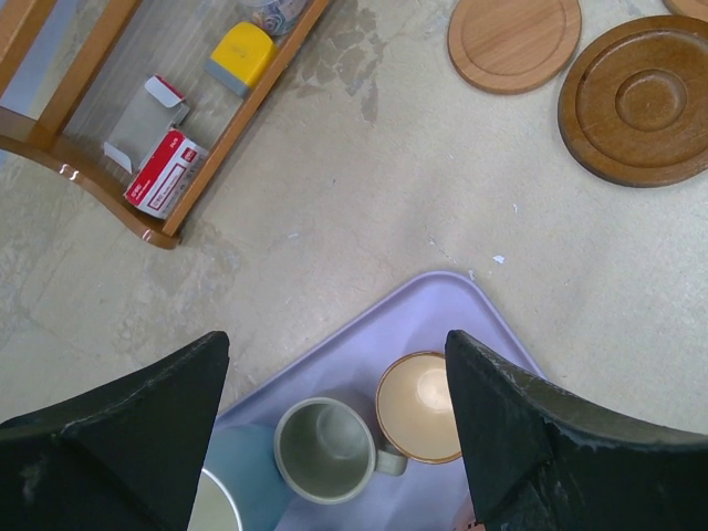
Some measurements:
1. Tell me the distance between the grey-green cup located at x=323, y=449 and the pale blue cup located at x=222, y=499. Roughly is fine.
Estimated: 10 centimetres.
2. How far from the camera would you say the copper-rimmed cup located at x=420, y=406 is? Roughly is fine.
Roughly 29 centimetres from the viewpoint.
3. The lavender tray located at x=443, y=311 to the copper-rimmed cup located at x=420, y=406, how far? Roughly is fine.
Just about 7 centimetres.
